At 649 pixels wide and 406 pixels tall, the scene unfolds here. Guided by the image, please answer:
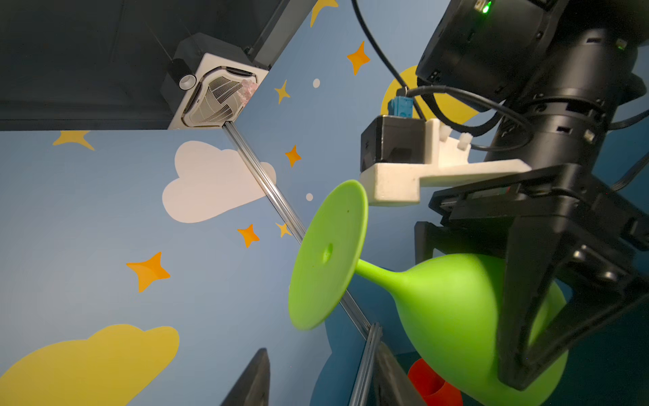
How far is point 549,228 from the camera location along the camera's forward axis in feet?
0.347

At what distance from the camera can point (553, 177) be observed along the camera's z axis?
11.5 cm

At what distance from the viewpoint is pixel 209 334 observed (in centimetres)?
45.8

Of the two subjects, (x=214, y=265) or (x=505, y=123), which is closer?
(x=505, y=123)

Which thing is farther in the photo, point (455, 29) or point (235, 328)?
point (235, 328)

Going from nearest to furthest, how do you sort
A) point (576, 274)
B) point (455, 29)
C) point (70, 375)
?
point (576, 274), point (455, 29), point (70, 375)

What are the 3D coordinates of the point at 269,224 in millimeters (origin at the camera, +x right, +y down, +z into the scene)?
(-157, -2, 716)

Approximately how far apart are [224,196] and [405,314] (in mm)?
602

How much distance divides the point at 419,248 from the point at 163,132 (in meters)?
0.666

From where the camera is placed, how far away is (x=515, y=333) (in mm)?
115

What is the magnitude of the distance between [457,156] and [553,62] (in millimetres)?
85

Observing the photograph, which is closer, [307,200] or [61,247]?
[61,247]

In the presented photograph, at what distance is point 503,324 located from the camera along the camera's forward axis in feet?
0.392

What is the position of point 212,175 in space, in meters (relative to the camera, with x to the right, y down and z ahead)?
(-0.299, -0.130, 0.633)

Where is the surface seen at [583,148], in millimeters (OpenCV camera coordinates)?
(145, -40, 125)

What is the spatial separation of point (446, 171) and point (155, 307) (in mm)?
494

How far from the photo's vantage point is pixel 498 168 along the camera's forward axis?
13.3 centimetres

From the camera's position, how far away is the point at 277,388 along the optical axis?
51.4 centimetres

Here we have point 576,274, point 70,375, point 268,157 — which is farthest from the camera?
point 268,157

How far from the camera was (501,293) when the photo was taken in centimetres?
12.7

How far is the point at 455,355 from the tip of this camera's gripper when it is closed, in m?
0.087

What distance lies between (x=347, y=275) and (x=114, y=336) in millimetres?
445

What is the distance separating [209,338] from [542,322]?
1.645 feet

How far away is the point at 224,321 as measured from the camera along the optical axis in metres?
0.489

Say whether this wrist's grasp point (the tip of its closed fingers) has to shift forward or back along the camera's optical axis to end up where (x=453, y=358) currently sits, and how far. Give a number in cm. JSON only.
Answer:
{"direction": "forward", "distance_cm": 3.6}

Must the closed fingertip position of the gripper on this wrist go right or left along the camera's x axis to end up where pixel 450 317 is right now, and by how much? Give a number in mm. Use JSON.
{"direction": "right", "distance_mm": 74}

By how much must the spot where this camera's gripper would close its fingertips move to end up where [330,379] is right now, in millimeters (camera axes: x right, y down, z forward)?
(33, 346, 542)
